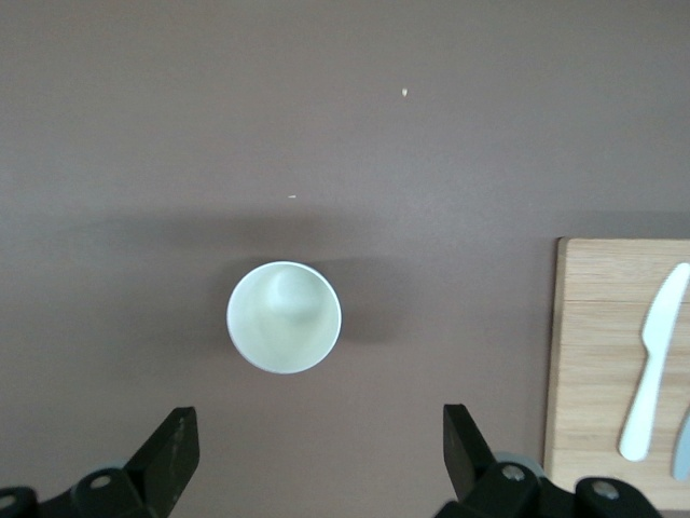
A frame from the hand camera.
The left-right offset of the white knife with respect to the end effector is 10.5 inches to the right.
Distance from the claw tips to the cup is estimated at 7.5 inches.
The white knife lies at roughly 13.5 inches from the camera.
